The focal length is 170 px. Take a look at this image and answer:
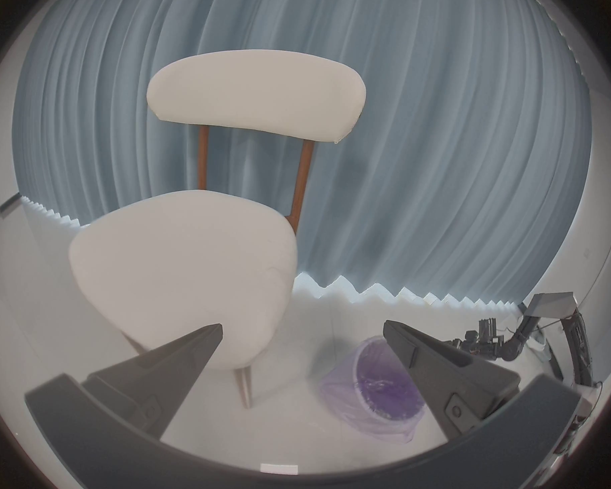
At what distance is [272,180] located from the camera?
0.566 m

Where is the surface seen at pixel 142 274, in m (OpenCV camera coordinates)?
(-0.206, 0.039, 0.165)

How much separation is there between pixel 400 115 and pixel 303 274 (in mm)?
763

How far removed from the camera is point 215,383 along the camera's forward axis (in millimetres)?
389

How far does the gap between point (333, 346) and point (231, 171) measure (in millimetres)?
716

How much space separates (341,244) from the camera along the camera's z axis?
0.633 m

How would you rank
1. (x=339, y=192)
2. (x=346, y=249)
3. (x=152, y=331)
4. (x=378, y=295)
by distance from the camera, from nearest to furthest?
(x=152, y=331) < (x=339, y=192) < (x=346, y=249) < (x=378, y=295)

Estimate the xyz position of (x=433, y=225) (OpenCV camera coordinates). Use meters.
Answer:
(0.530, -0.077, 0.623)

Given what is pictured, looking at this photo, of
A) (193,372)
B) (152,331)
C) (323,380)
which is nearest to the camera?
(193,372)

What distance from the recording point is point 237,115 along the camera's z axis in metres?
0.295

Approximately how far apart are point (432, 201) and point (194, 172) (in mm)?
871

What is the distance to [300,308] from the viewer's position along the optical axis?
2.273 ft

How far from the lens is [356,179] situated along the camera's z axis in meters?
0.521

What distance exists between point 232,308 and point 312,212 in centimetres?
47.6

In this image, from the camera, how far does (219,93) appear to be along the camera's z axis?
25.4cm

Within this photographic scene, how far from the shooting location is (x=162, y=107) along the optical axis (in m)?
0.245

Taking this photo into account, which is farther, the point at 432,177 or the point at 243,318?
the point at 432,177

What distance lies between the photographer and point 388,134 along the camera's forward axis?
0.413 metres

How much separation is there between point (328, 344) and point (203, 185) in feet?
2.272

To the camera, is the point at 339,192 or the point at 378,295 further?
the point at 378,295

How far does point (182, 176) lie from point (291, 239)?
49.1cm

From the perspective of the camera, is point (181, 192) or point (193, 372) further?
point (181, 192)

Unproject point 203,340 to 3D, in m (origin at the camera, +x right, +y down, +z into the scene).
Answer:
(-0.051, 0.049, 0.072)
